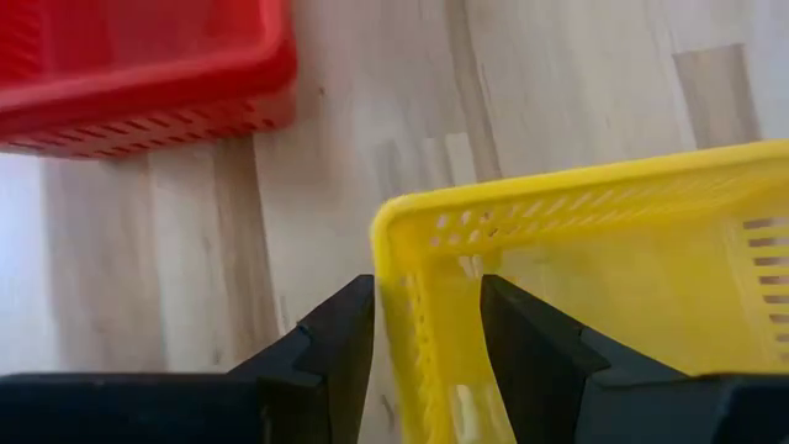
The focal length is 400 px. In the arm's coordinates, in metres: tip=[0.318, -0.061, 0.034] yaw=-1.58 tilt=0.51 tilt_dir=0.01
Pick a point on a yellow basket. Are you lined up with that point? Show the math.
Yellow basket: pixel (642, 241)
Where the gripper would land: (424, 293)
Error right in the picture ≈ 0.092 m
Error up in the picture ≈ 0.021 m
Picture right, in the arm's axes = (cos(yaw), sin(yaw)) = (cos(-1.58), sin(-1.58)) = (-0.009, -1.000)
Picture up, in the arm's axes = (-sin(yaw), cos(yaw)) = (1.000, -0.009)
Move = error right · picture right + error up · picture up = 0.092 · (-0.009, -1.000) + 0.021 · (1.000, -0.009) = (0.020, -0.092) m
Goal = tip + move = (0.318, -0.061) + (0.020, -0.092) = (0.338, -0.153) m
Length of the move = √(0.020² + (-0.092)²) = 0.094 m
Lined up (within 0.02 m)? 0.094 ≥ 0.02, so no
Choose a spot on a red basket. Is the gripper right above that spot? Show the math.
Red basket: pixel (136, 75)
Where the gripper would land: (424, 293)
Error right in the picture ≈ -0.081 m
Error up in the picture ≈ 0.058 m
Picture right, in the arm's axes = (cos(yaw), sin(yaw)) = (cos(-1.58), sin(-1.58)) = (-0.009, -1.000)
Picture up, in the arm's axes = (-sin(yaw), cos(yaw)) = (1.000, -0.009)
Move = error right · picture right + error up · picture up = -0.081 · (-0.009, -1.000) + 0.058 · (1.000, -0.009) = (0.059, 0.080) m
Goal = tip + move = (0.318, -0.061) + (0.059, 0.080) = (0.377, 0.019) m
Length of the move = √(0.059² + 0.080²) = 0.099 m
Lined up (within 0.02 m)? 0.099 ≥ 0.02, so no
